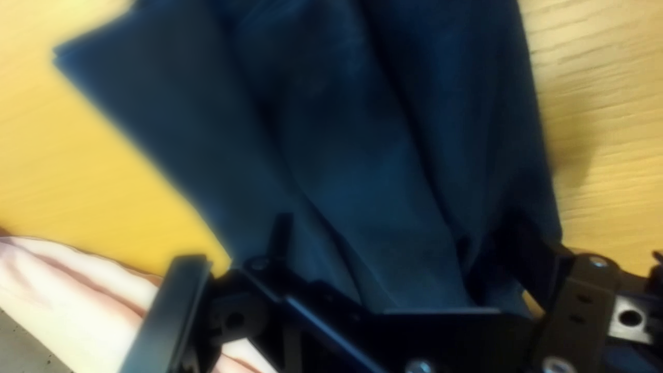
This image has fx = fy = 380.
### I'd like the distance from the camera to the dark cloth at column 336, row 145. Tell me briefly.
Close to 152 mm.

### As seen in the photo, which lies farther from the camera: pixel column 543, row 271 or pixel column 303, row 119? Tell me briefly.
pixel column 303, row 119

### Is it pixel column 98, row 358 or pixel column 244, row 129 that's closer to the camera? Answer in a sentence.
Pretty sure it's pixel column 244, row 129.

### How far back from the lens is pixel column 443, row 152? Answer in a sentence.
It's about 142 mm away.

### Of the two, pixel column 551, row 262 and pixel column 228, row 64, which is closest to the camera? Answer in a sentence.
Pixel column 551, row 262 is closer.

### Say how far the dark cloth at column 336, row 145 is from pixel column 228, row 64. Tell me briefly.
roughly 51 mm

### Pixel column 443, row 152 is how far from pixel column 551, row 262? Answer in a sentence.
My estimate is 51 mm.

